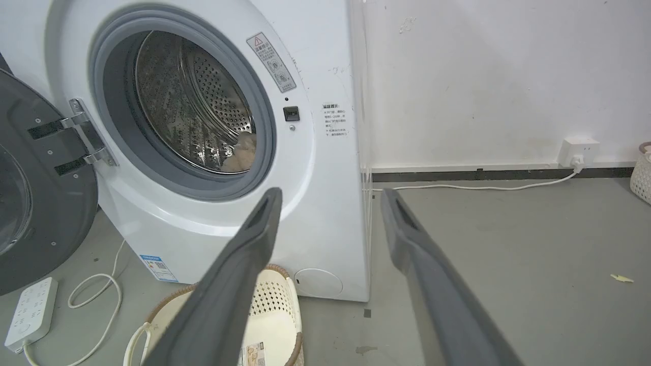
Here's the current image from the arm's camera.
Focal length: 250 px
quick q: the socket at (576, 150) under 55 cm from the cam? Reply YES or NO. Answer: NO
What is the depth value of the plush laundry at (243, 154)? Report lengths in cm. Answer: about 65.3 cm
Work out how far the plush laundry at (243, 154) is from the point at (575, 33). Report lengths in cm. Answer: about 96.4 cm
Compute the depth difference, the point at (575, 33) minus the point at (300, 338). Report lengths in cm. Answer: about 22.8 cm
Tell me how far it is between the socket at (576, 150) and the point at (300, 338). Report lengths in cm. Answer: about 100.8 cm
